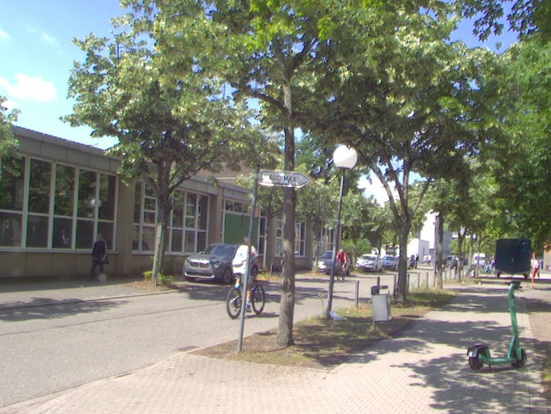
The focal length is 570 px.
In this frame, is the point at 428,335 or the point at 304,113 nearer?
the point at 304,113

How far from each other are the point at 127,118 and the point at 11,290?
5.72 metres

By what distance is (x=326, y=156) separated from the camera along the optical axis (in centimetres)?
7258

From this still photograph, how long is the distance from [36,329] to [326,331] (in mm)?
5293

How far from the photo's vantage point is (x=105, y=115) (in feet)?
52.0

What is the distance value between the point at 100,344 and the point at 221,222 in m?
22.6

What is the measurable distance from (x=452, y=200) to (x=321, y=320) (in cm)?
972

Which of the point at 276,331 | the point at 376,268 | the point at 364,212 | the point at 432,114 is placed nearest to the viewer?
the point at 276,331

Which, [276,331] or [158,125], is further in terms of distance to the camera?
[158,125]

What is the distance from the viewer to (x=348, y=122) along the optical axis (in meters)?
9.80

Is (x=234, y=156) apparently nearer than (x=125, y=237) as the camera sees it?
Yes

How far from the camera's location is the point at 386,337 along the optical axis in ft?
34.2

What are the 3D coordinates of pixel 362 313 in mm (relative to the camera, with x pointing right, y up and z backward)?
(2254, -2622, -14566)

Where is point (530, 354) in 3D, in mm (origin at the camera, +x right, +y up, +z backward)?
(4058, -2259, -8976)

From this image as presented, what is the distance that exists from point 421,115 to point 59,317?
976 cm

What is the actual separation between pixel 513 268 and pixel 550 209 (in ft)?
24.4

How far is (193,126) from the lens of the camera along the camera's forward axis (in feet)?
53.7

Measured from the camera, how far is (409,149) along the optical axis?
1763cm

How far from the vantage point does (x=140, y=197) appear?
25.3 meters

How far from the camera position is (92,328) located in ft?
34.4

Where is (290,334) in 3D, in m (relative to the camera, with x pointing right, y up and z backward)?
(0.22, -1.89, -8.70)

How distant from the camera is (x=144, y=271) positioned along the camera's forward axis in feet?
83.0

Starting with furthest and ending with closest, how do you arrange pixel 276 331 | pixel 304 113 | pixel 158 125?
pixel 158 125 → pixel 276 331 → pixel 304 113
